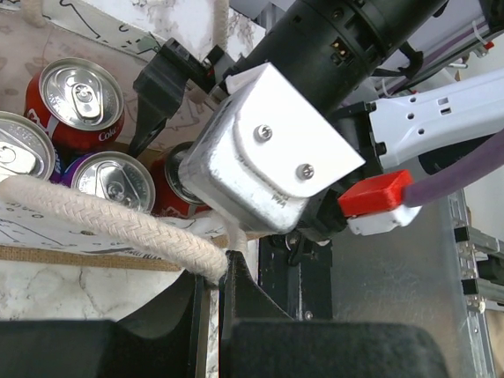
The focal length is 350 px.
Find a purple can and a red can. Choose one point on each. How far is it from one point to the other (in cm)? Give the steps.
Purple can: pixel (111, 175), depth ≈ 22.9 cm
Red can: pixel (74, 97), depth ≈ 22.8 cm
Gap across the image ≈ 5.8 cm
Depth gap = 22.9 - 22.8 = 0.1 cm
Distance = √(gap across the image² + depth gap²) = √(5.8² + 0.1²) = 5.8 cm
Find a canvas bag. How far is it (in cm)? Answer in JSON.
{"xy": [1, 50], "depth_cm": 23.2}
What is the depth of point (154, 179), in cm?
26.1
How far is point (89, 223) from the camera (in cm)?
9.7
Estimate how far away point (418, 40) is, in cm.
61.2
